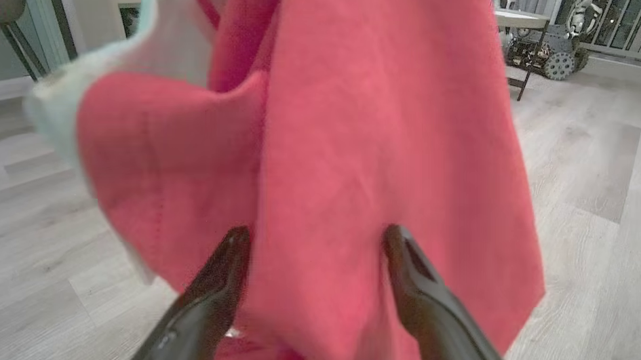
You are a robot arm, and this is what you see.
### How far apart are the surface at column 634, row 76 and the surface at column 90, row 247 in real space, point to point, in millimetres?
around 3744 mm

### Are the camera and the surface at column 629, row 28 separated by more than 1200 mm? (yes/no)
yes

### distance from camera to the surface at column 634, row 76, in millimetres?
around 2696 mm

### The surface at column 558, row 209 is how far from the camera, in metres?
around 1.093 m

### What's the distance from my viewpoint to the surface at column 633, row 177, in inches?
around 51.1 in

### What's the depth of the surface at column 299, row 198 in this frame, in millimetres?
around 102 mm

